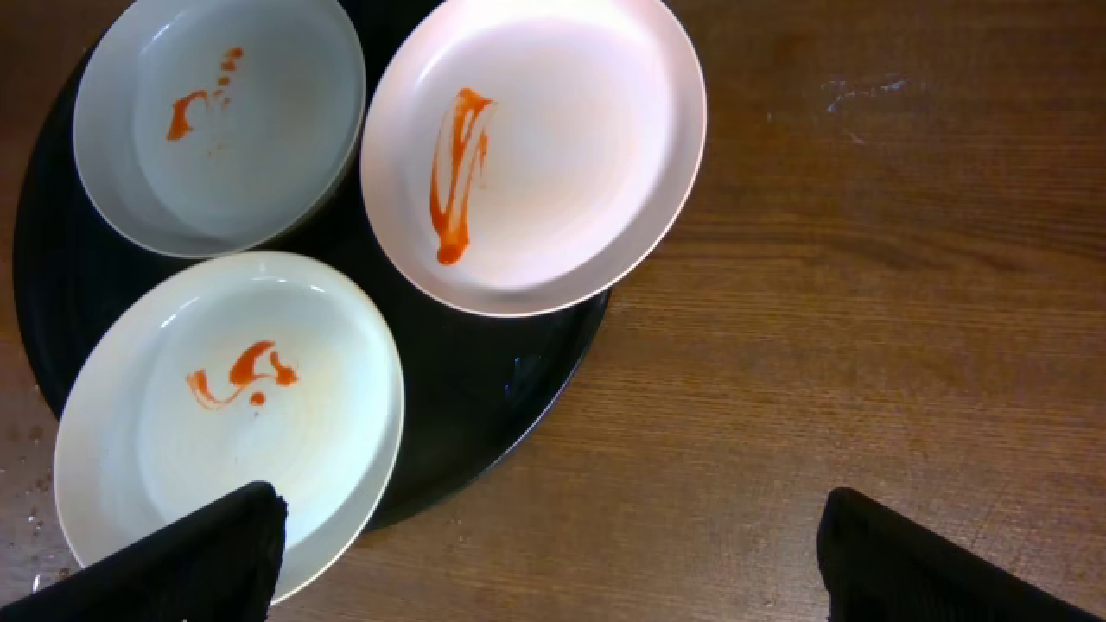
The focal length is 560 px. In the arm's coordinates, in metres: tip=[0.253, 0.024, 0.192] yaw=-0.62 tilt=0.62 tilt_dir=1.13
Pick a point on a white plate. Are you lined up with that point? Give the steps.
White plate: at (156, 455)
Going straight down, the gripper lands at: (596, 446)
Offset right in the image ≈ -0.238 m
Offset up in the image ≈ -0.009 m
Image right, in the arm's axes = (cos(yaw), sin(yaw)) = (cos(-0.62), sin(-0.62)) = (0.814, -0.581)
Image up, in the arm's axes = (-sin(yaw), cos(yaw)) = (0.581, 0.814)
Move = offset right · image right + offset up · image up = -0.238 · (0.814, -0.581) + (-0.009) · (0.581, 0.814) = (-0.199, 0.131) m
Target = tip + move = (0.253, 0.024) + (-0.199, 0.131) = (0.054, 0.155) m
Length of the move = √((-0.199)² + 0.131²) = 0.238 m
Lined up (within 0.02 m)? 0.238 ≥ 0.02, so no
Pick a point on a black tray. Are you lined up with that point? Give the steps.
Black tray: at (489, 368)
Going straight down, the gripper lands at: (596, 446)
Offset right in the image ≈ -0.056 m
Offset up in the image ≈ 0.040 m
Image right, in the arm's axes = (cos(yaw), sin(yaw)) = (cos(-0.62), sin(-0.62)) = (0.814, -0.581)
Image up, in the arm's axes = (-sin(yaw), cos(yaw)) = (0.581, 0.814)
Move = offset right · image right + offset up · image up = -0.056 · (0.814, -0.581) + 0.040 · (0.581, 0.814) = (-0.022, 0.065) m
Target = tip + move = (0.253, 0.024) + (-0.022, 0.065) = (0.231, 0.089) m
Length of the move = √((-0.022)² + 0.065²) = 0.069 m
Lined up (within 0.02 m)? 0.069 ≥ 0.02, so no
